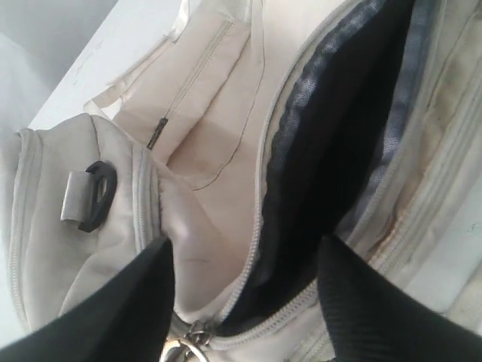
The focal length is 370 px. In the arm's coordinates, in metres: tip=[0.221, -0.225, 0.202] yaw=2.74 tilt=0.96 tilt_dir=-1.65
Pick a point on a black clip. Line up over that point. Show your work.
Black clip: at (104, 173)
Spot straight below the gripper: (341, 324)
Gap right in the image: about -0.120 m
Gap up in the image: about 0.084 m
Image right, in the arm's axes = (cos(yaw), sin(yaw)) = (cos(2.74), sin(2.74)) = (-0.920, 0.391)
Image up, in the arm's axes = (-sin(yaw), cos(yaw)) = (-0.391, -0.920)
Move = gap right * image right + gap up * image up = -0.120 * (-0.920, 0.391) + 0.084 * (-0.391, -0.920) = (0.078, -0.124) m
Target = tip + move = (0.221, -0.225) + (0.078, -0.124) = (0.299, -0.349) m
Distance to move = sqrt(0.078^2 + (-0.124)^2) = 0.146 m
Lined up already (within 0.02 m)? 0.146 >= 0.02, so no
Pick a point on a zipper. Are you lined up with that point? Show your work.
Zipper: at (224, 28)
Spot straight below the gripper: (341, 324)
Gap right in the image: about -0.084 m
Gap up in the image: about 0.306 m
Image right, in the arm's axes = (cos(yaw), sin(yaw)) = (cos(2.74), sin(2.74)) = (-0.920, 0.391)
Image up, in the arm's axes = (-sin(yaw), cos(yaw)) = (-0.391, -0.920)
Move = gap right * image right + gap up * image up = -0.084 * (-0.920, 0.391) + 0.306 * (-0.391, -0.920) = (-0.042, -0.314) m
Target = tip + move = (0.221, -0.225) + (-0.042, -0.314) = (0.179, -0.539) m
Distance to move = sqrt((-0.042)^2 + (-0.314)^2) = 0.317 m
Lined up (within 0.02 m)? 0.317 >= 0.02, so no
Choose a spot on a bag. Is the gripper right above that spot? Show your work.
Bag: at (317, 94)
Spot straight below the gripper: (341, 324)
Gap right in the image: about 0.024 m, ignoring height (the point only appears left of the landing spot because of the viewpoint)
Gap up in the image: about 0.089 m
Image right, in the arm's axes = (cos(yaw), sin(yaw)) = (cos(2.74), sin(2.74)) = (-0.920, 0.391)
Image up, in the arm's axes = (-sin(yaw), cos(yaw)) = (-0.391, -0.920)
Move = gap right * image right + gap up * image up = 0.024 * (-0.920, 0.391) + 0.089 * (-0.391, -0.920) = (-0.057, -0.072) m
Target = tip + move = (0.221, -0.225) + (-0.057, -0.072) = (0.164, -0.297) m
Distance to move = sqrt((-0.057)^2 + (-0.072)^2) = 0.092 m
Lined up (within 0.02 m)? 0.092 >= 0.02, so no
